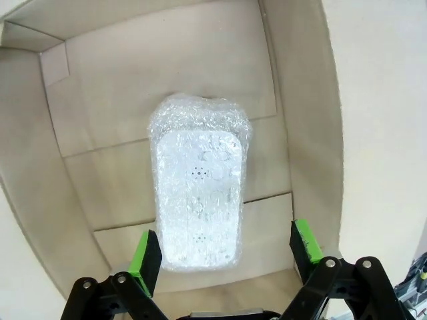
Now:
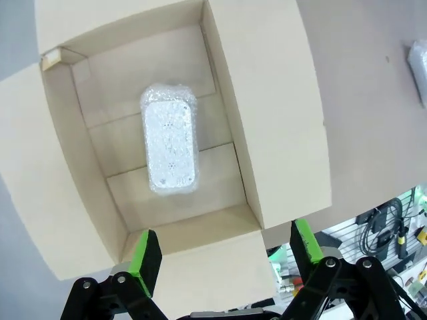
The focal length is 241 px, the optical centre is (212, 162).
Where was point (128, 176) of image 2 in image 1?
[126, 232]
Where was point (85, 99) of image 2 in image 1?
[59, 110]
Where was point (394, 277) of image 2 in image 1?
[409, 309]
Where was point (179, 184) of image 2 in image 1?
[208, 262]
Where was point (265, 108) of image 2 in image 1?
[378, 163]
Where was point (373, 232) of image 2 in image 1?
hidden
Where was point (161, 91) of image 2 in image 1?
[190, 109]
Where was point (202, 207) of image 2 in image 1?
[233, 274]
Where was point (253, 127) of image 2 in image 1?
[356, 194]
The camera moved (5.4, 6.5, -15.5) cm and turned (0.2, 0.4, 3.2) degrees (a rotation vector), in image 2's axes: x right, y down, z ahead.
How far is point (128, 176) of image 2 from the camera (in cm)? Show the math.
Match in image 1: (126, 232)
Lens distortion: too large to triangulate
Depth: about 42.2 cm
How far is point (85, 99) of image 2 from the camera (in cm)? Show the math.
Match in image 1: (59, 110)
Lens distortion: too large to triangulate
Depth: about 37.5 cm
